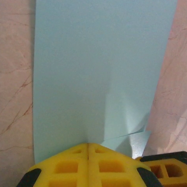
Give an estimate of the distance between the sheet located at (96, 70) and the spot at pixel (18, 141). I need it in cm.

Roughly 5.1 centimetres

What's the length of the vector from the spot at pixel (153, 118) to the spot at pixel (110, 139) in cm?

Roughly 6.2 centimetres

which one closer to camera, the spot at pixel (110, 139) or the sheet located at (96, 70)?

The sheet located at (96, 70)

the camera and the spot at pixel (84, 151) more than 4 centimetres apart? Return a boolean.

True

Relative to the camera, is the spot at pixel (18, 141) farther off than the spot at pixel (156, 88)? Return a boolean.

False

